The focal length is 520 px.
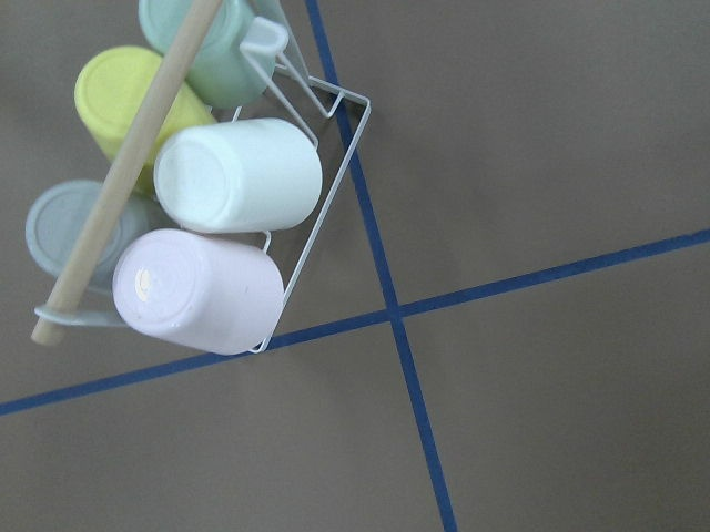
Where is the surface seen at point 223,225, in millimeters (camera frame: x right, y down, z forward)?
(-71, -23, 278)

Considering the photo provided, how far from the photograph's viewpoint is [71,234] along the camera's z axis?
273mm

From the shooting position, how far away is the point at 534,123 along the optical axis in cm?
41.5

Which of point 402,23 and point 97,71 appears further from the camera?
point 402,23

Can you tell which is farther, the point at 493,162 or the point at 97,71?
the point at 493,162

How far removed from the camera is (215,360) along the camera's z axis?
1.387 ft

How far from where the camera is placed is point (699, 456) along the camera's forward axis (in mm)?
377

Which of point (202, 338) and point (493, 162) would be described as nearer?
point (202, 338)

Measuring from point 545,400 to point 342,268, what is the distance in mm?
187

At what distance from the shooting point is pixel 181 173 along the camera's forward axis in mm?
275

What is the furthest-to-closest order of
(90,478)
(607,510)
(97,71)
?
(90,478) → (607,510) → (97,71)

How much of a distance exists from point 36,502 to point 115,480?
2.87 inches

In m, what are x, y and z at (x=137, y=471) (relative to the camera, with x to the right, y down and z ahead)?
(-0.178, 0.165, 0.420)

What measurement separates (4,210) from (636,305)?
53.4 cm

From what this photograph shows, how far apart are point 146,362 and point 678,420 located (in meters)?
0.417

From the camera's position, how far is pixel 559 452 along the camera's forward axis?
0.388 m

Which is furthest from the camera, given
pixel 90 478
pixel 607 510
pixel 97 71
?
pixel 90 478

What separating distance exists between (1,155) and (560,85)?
0.488 m

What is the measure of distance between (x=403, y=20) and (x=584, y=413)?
349 millimetres

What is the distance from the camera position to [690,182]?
0.398 m

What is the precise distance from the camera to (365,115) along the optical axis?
42.5 centimetres

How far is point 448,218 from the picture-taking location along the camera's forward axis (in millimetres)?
415

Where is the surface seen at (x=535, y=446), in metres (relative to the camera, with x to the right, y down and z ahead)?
(0.136, 0.134, 0.390)
